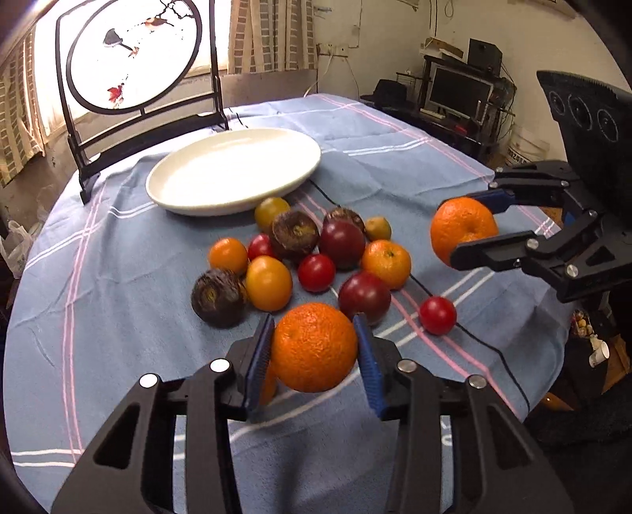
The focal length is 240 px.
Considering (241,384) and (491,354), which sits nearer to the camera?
(241,384)

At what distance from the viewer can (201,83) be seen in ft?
2.707

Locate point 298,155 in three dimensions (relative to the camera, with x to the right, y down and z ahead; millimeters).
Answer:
(-21, -158, 346)

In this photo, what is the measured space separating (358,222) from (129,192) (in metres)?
0.362

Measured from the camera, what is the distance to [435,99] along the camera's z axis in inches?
46.55

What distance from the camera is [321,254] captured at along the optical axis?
193mm

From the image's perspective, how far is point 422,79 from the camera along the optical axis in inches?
43.36

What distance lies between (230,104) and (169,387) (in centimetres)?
127.7

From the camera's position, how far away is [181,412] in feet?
0.200

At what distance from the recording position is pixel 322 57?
97.2 cm

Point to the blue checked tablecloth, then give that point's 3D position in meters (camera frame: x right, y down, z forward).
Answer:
(118,284), at (-0.196, 0.025, 0.187)

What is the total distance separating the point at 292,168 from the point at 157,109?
1.136 ft

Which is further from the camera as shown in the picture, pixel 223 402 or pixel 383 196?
pixel 383 196

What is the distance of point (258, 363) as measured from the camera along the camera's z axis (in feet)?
0.274

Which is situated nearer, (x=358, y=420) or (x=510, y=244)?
(x=510, y=244)

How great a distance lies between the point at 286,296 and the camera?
0.175m

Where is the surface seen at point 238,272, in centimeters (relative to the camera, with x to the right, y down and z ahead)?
(-6.0, 1.0, 19.1)

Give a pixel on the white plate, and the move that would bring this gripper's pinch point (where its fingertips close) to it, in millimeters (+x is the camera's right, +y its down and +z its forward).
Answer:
(234, 171), offset (-114, -164, 198)

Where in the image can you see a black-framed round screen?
(134, 56)

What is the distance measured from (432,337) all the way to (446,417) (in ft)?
0.216
